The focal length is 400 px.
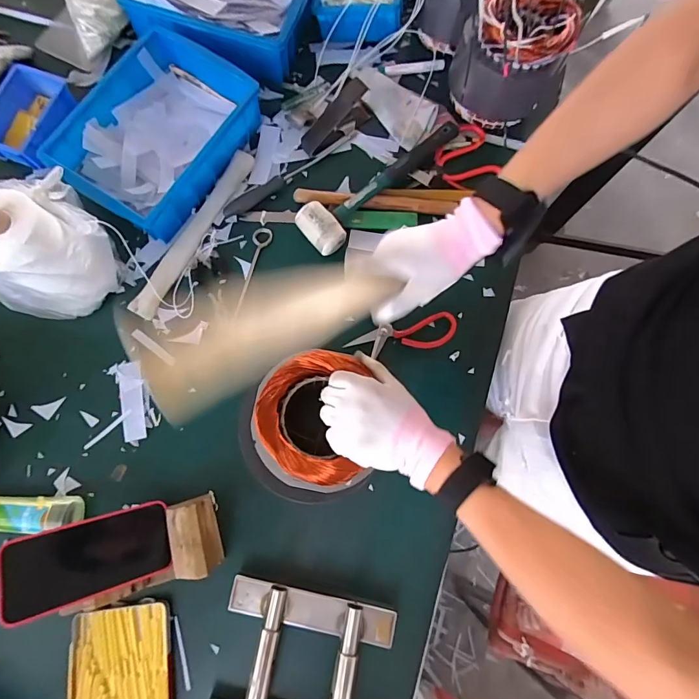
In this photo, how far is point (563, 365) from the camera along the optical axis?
43.2 cm

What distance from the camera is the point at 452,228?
0.385 meters

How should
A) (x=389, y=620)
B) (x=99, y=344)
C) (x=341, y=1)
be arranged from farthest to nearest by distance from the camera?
1. (x=341, y=1)
2. (x=99, y=344)
3. (x=389, y=620)

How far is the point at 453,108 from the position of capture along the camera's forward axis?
0.639 meters

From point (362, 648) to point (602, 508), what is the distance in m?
0.310

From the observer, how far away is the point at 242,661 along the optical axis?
1.568 feet

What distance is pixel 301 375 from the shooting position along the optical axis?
0.421 m

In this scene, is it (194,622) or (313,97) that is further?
(313,97)

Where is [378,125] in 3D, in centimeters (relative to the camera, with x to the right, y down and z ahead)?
(4.5, -36.1, 63.3)

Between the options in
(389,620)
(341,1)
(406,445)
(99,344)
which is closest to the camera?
(406,445)

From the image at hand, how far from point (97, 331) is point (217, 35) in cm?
47.3

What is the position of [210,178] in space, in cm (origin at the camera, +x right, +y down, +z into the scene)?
(-21.5, -26.3, 59.3)

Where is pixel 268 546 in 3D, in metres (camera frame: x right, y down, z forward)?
(-0.106, 0.254, 0.515)

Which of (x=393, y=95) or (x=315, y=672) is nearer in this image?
(x=315, y=672)

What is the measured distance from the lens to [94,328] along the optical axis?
1.833 ft

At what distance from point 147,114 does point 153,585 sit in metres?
0.666

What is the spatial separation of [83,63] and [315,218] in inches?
19.33

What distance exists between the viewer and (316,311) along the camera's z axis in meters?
0.365

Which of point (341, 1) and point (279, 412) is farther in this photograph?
point (341, 1)

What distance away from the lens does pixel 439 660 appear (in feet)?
3.615

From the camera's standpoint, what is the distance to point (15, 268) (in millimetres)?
413

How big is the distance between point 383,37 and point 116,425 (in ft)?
2.406

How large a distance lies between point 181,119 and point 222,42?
0.128 m
